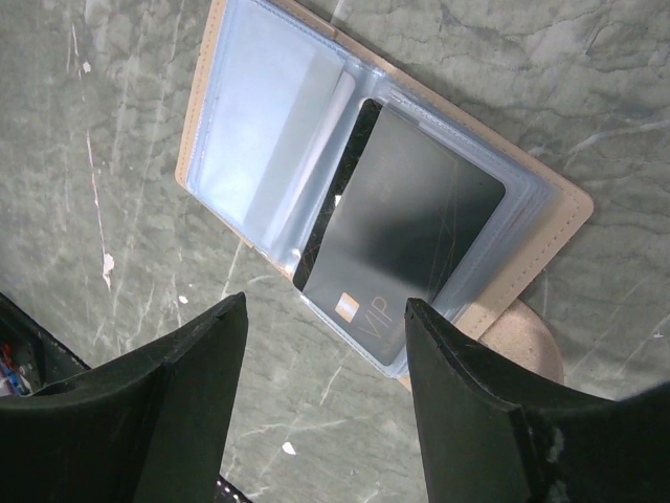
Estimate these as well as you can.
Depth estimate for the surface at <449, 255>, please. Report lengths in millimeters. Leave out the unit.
145
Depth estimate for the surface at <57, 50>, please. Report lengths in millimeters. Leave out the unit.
268
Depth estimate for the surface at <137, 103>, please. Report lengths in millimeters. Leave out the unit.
238
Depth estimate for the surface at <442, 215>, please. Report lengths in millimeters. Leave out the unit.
142
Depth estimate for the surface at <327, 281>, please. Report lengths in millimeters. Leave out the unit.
180
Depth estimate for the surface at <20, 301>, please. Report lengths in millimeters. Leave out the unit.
455
